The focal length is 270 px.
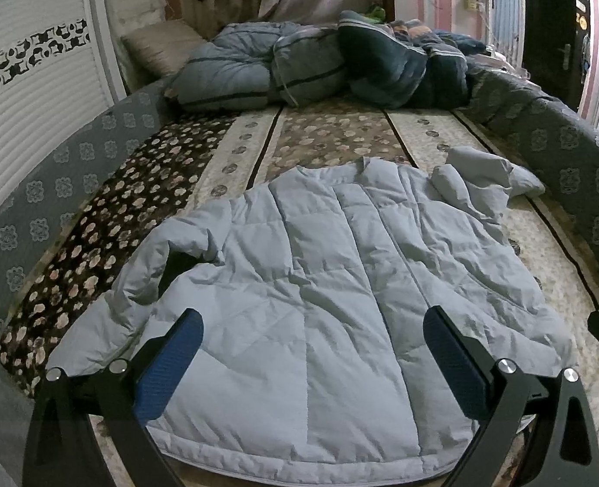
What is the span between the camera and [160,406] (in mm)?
70

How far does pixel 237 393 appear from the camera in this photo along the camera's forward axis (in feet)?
0.662

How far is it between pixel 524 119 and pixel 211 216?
37.31 inches

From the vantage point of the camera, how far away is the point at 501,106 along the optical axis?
0.654 m

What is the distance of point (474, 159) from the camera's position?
0.485 metres

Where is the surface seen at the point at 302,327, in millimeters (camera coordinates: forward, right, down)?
(291, 3, 94)

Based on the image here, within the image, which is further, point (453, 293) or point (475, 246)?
point (475, 246)

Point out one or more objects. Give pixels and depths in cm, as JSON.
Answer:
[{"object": "pillow", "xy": [160, 45], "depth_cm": 117.4}, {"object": "floral patterned cover", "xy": [338, 132], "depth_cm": 80.3}, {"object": "light grey-blue quilted jacket", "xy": [320, 289], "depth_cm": 35.2}]

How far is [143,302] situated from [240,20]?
6.570 feet

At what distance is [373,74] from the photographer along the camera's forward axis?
0.856 metres

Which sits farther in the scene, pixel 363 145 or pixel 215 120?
pixel 215 120

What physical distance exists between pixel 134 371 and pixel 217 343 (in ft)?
0.647

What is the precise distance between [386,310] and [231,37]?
137.3 cm

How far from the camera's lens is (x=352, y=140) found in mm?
753

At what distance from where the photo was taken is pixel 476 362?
68mm

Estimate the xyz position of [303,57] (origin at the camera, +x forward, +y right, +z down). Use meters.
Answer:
(0.938, 0.009, -0.785)

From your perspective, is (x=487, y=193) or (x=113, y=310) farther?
(x=487, y=193)

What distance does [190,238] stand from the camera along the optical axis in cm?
38.8
